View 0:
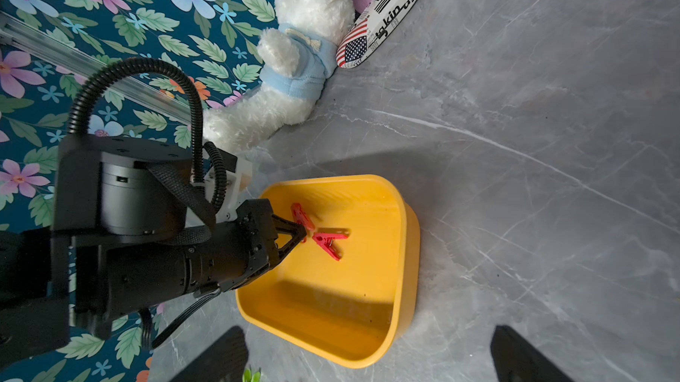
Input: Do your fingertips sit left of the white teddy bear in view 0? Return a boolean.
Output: False
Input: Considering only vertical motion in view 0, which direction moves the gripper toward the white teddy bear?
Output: Up.
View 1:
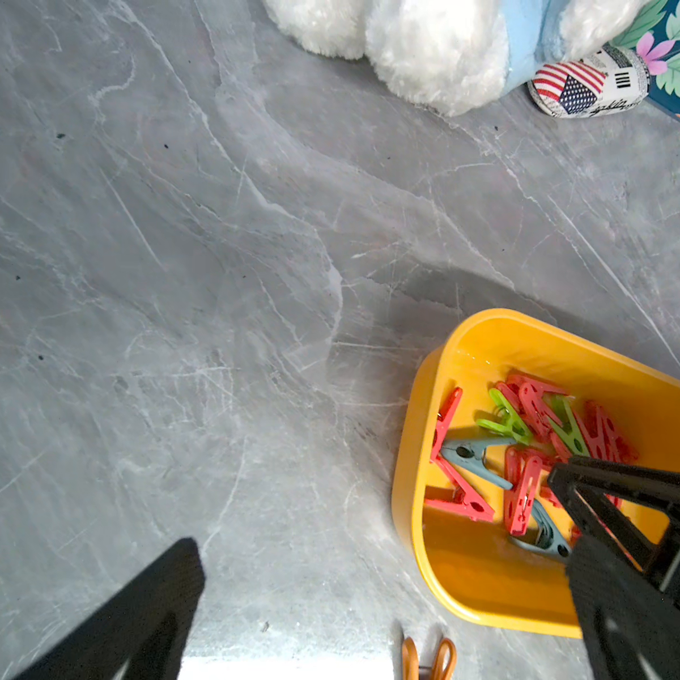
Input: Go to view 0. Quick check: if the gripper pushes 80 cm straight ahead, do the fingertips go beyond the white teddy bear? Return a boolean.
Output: True
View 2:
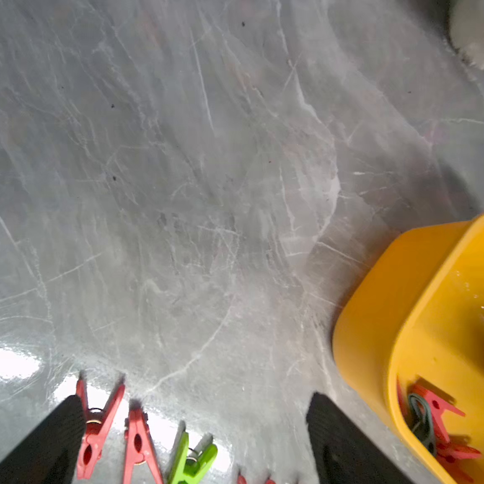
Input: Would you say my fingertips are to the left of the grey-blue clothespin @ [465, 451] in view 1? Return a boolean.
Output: True
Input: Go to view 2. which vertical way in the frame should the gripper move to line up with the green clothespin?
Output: Down.
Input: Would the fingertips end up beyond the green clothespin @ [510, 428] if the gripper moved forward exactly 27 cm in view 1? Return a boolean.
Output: True
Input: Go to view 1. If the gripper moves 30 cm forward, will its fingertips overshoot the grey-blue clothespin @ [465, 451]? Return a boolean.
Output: True
